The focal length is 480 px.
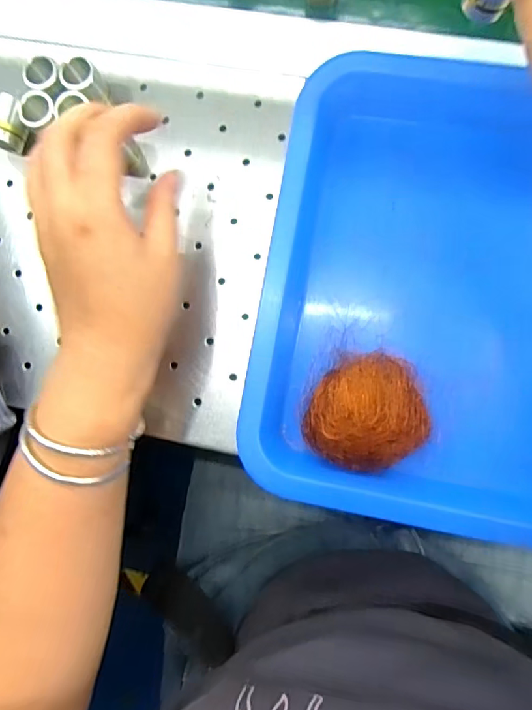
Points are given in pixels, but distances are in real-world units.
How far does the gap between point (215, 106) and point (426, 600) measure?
37.7 cm

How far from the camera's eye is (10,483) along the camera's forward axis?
247 millimetres

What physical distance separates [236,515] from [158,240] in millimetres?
299

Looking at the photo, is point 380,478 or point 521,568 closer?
point 380,478

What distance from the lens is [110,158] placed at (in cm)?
22.0

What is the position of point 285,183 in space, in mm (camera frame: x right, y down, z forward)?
(12, -100, 279)

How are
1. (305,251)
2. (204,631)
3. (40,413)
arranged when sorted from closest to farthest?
(40,413) → (305,251) → (204,631)

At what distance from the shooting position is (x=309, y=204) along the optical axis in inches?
11.36

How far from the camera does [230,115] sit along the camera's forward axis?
31.5cm

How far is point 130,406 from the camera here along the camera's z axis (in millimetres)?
246

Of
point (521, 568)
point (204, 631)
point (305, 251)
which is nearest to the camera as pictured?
point (305, 251)

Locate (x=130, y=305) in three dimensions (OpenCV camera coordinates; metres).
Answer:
(-0.065, -0.024, 0.231)

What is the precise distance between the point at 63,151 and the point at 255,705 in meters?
0.268

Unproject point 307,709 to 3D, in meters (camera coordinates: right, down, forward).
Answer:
(0.018, 0.157, 0.213)

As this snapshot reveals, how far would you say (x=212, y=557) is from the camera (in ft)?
1.444

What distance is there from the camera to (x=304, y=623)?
1.044 feet

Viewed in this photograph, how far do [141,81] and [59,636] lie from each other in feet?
1.109

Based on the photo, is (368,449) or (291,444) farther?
(291,444)

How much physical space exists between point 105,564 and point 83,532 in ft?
0.096

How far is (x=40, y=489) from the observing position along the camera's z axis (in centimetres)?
23.9

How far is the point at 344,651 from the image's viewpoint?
27.0 cm

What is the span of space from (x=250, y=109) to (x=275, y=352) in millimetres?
164

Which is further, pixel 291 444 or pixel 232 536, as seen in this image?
pixel 232 536
